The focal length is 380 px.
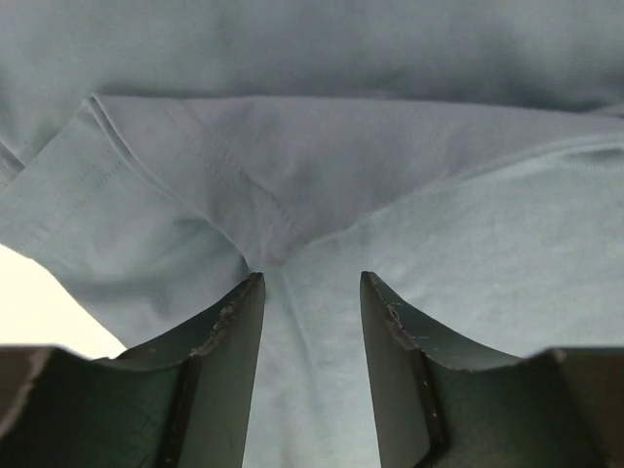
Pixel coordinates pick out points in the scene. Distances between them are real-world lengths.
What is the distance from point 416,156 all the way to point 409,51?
35mm

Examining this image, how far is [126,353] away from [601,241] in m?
0.161

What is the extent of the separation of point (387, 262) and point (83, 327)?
202 millimetres

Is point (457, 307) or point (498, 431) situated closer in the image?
point (498, 431)

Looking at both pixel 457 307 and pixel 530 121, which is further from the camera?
pixel 457 307

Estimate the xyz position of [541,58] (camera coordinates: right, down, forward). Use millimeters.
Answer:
(71, -56, 119)

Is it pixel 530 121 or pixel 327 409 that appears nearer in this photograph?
pixel 530 121

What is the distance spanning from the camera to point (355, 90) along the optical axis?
0.136m

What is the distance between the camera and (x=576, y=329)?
16.2cm

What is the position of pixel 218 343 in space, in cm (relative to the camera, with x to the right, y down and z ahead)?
(-2.1, 2.3, 8.2)

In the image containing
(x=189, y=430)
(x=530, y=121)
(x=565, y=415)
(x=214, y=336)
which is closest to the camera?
(x=565, y=415)

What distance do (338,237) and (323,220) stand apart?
0.047 feet

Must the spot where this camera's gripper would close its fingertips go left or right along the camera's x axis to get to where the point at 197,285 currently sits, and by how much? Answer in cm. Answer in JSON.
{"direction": "left", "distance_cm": 5.5}

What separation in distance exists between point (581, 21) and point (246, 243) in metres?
0.139

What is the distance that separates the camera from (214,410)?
0.079 meters

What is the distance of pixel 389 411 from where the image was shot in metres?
0.096

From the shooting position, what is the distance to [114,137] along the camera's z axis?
0.163 m

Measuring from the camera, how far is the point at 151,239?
0.179 meters

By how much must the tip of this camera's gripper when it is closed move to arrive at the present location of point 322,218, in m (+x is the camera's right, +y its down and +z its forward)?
(0.005, -0.025, 0.005)

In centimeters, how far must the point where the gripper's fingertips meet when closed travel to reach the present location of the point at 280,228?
2.7

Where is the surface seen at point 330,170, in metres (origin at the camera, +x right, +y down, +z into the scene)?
(0.006, -0.026, 0.148)

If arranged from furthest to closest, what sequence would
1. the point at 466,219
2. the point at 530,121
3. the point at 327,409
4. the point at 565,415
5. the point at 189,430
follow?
the point at 327,409 → the point at 466,219 → the point at 530,121 → the point at 189,430 → the point at 565,415

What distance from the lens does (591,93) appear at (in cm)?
12.0

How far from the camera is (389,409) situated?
3.79 inches

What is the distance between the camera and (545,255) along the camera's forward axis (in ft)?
0.490

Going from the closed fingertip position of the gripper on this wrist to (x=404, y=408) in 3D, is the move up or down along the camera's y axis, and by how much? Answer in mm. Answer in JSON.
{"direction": "down", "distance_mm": 19}
